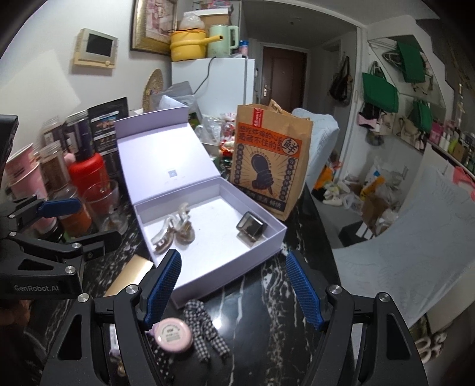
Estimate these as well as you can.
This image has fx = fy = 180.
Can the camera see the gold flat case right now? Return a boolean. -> True
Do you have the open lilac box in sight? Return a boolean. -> True
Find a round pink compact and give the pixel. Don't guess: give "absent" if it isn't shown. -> x=174, y=334
